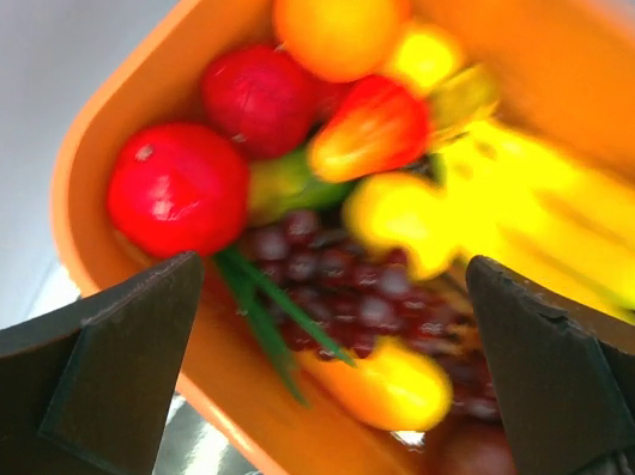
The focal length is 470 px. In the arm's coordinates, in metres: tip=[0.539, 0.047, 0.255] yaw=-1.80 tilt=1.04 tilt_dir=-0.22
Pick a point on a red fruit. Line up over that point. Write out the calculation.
Red fruit: at (177, 192)
Going straight down, the gripper lands at: (338, 274)
Offset right in the image ≈ -0.084 m
Offset up in the image ≈ 0.041 m
Image right, in the arm's axes = (cos(yaw), sin(yaw)) = (cos(-1.80), sin(-1.80)) = (-0.227, -0.974)
Image up, in the arm's axes = (-sin(yaw), cos(yaw)) = (0.974, -0.227)
Move = offset right * image right + offset up * image up = -0.084 * (-0.227, -0.974) + 0.041 * (0.974, -0.227) = (0.059, 0.073) m
Goal = tip + move = (0.539, 0.047) + (0.059, 0.073) = (0.598, 0.120) m
Length of the move = sqrt(0.059^2 + 0.073^2) = 0.094 m
Lined up before the move (within 0.02 m)? 0.094 >= 0.02, so no
